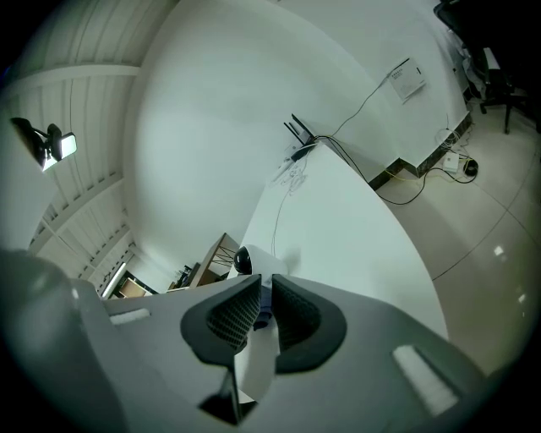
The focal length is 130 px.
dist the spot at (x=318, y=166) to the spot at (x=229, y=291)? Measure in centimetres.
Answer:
51.6 cm
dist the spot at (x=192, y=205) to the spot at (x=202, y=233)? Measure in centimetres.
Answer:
48.8 cm
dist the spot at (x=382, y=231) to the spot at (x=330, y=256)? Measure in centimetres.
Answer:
9.0 cm
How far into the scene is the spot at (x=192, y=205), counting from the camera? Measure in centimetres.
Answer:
145.5 cm
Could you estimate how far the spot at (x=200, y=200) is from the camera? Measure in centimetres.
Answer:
138.1 cm
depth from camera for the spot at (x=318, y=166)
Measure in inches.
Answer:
18.7 in
